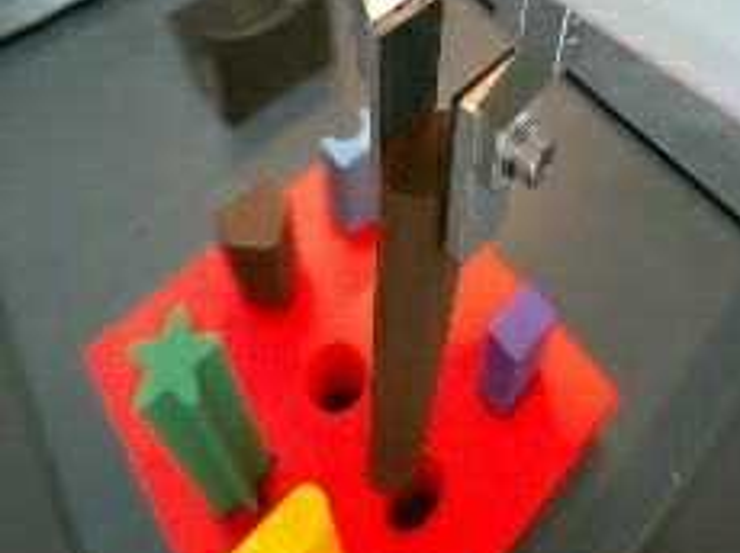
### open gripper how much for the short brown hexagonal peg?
35 mm

